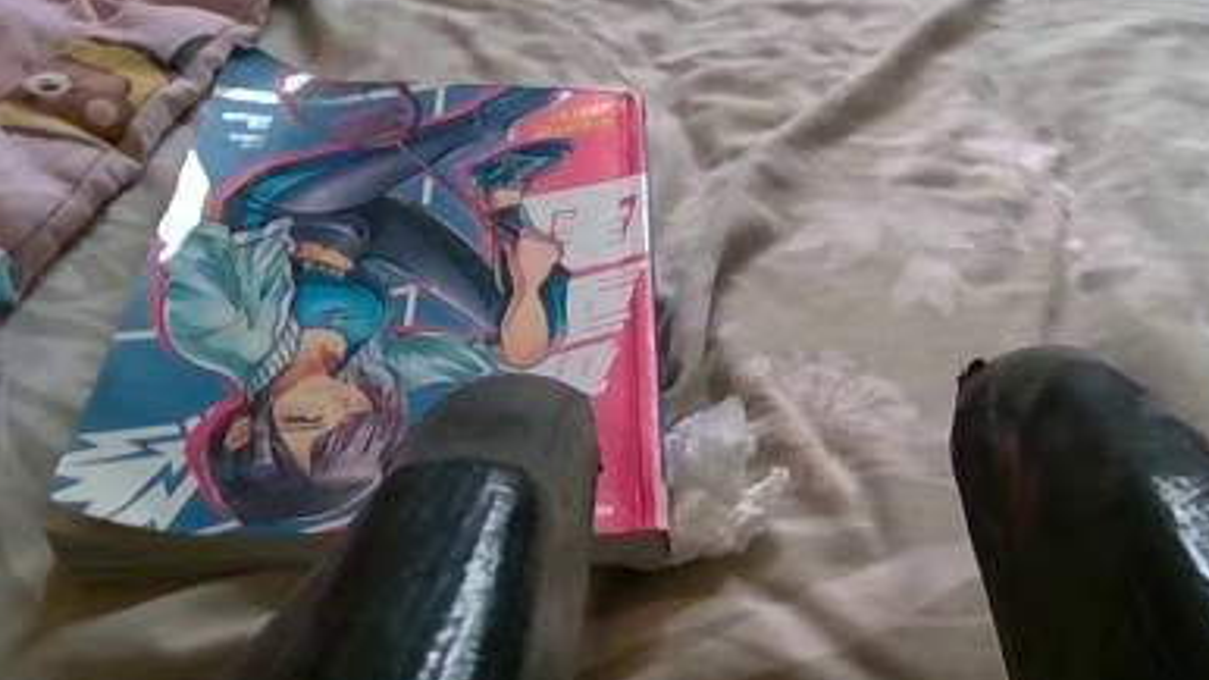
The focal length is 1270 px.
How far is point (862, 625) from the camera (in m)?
0.309
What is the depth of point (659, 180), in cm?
42.9
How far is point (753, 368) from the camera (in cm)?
36.6
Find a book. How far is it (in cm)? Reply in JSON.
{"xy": [368, 249], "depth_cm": 37.4}
